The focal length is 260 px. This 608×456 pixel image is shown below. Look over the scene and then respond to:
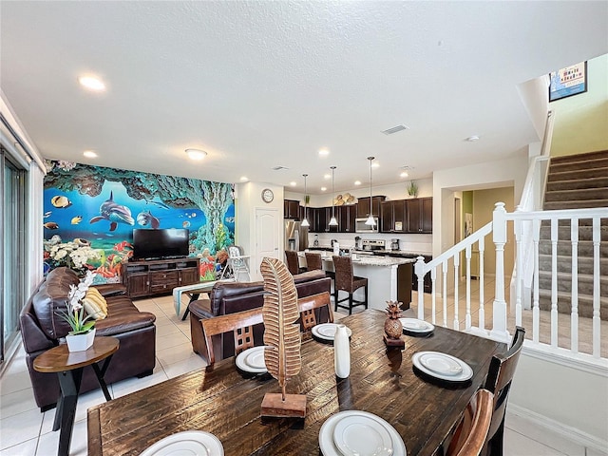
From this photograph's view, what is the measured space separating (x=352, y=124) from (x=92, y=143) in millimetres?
3744

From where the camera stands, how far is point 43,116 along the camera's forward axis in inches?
114

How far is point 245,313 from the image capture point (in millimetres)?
1556

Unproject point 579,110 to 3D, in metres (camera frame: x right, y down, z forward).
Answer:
(5.51, -2.34, 5.27)

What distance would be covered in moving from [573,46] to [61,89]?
159 inches

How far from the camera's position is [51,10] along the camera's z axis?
4.95 feet

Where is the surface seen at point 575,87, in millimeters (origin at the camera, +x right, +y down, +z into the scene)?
(5603, -2894, 5453)

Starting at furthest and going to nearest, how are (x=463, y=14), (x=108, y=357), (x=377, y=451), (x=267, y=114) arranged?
(x=267, y=114)
(x=108, y=357)
(x=463, y=14)
(x=377, y=451)

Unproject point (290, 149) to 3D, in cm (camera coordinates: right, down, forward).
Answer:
(-22, -123, 413)

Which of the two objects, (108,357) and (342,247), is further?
(342,247)

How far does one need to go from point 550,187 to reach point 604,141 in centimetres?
178

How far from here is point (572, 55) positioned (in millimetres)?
1914

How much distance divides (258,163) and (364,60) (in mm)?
3344

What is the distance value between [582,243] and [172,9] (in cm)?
482

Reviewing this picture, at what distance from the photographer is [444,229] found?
578 cm

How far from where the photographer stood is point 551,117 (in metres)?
4.48

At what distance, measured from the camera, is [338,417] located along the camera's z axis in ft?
3.08

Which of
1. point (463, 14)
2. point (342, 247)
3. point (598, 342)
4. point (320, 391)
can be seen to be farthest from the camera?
point (342, 247)

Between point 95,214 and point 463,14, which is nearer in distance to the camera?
point 463,14

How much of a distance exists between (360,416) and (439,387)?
17.9 inches

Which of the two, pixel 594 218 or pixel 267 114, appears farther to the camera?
pixel 267 114

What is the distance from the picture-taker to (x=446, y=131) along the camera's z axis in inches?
134

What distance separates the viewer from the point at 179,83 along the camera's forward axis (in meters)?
2.25
